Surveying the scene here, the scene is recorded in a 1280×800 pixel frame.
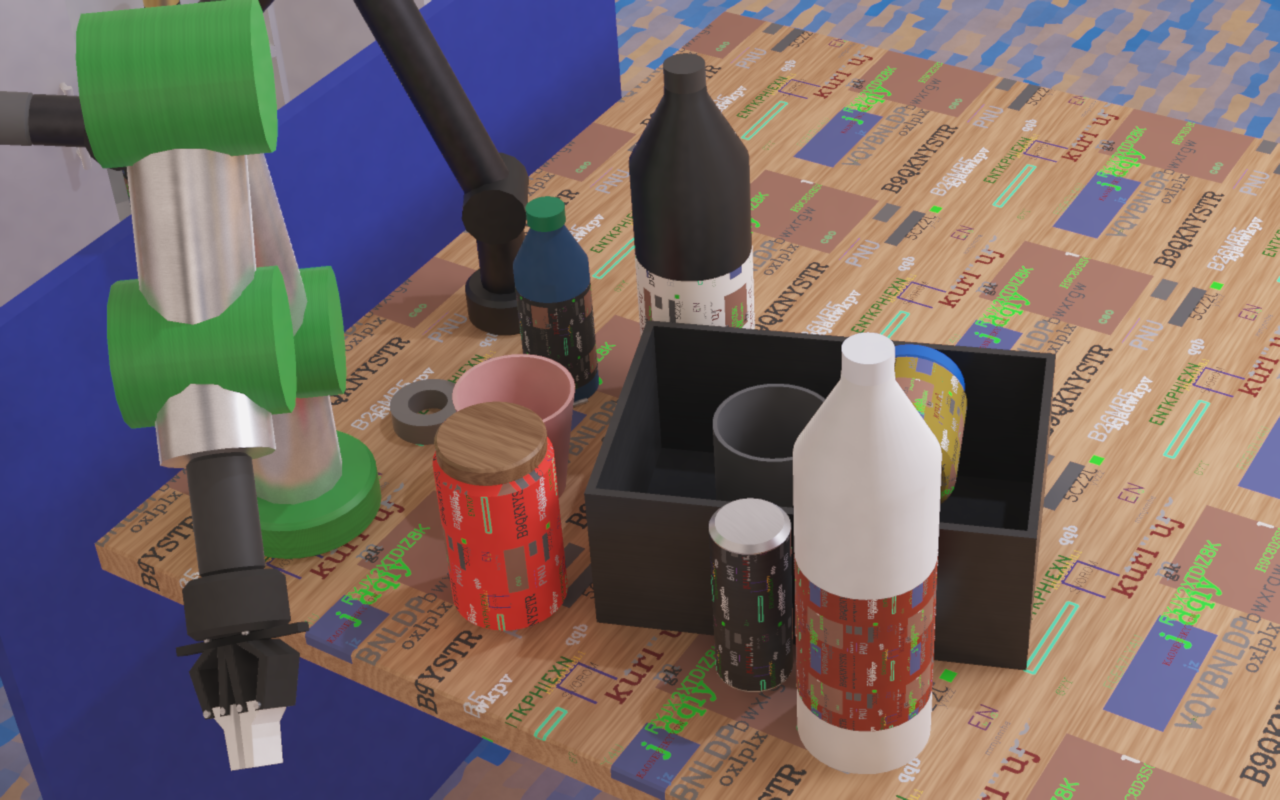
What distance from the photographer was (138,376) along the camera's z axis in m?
1.26

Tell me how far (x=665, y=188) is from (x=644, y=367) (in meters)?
0.14

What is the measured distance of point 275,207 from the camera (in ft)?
4.43

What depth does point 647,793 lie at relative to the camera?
137.2cm

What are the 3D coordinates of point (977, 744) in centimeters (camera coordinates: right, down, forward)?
(22.1, 22.5, 137.5)

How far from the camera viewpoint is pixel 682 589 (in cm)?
144.8

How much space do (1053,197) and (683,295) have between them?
48.6 centimetres

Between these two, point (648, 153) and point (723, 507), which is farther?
point (648, 153)

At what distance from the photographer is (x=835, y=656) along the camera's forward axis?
1.30 metres

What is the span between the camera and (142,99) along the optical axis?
1.20 m

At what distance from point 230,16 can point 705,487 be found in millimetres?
557

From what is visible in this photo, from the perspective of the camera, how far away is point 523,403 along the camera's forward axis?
1606mm

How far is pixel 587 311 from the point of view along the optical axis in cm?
164.5

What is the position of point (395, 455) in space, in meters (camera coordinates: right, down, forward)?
(-0.191, 0.043, 1.647)

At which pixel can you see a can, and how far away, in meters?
(752,594), 1.363 meters

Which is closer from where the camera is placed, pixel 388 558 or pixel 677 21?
pixel 388 558

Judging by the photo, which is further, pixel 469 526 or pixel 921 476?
pixel 469 526

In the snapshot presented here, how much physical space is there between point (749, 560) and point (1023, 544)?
0.584 feet
